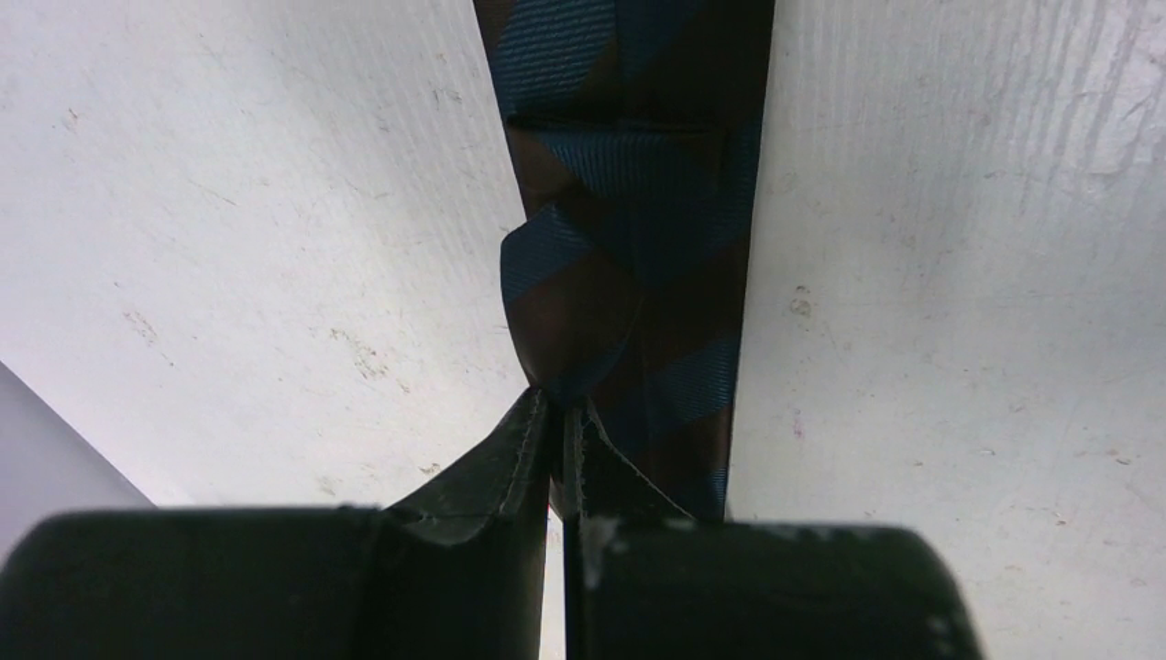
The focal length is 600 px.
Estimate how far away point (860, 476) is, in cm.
17.2
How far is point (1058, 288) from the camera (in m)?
0.117
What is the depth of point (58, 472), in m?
0.436
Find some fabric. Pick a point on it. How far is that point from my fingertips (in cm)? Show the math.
Where the fingertips would meet: pixel (559, 405), depth ≈ 14.9 cm
Fabric: pixel (629, 76), depth ≈ 11.5 cm
Ahead = object depth - fingertip depth = 11.5 - 14.9 = -3.4 cm
Right of the fingertips ≈ 1.5 cm
Down from the fingertips ≈ -6.8 cm
Total distance = sqrt(ahead^2 + right^2 + down^2) = sqrt((-3.4)^2 + 1.5^2 + (-6.8)^2) = 7.7 cm
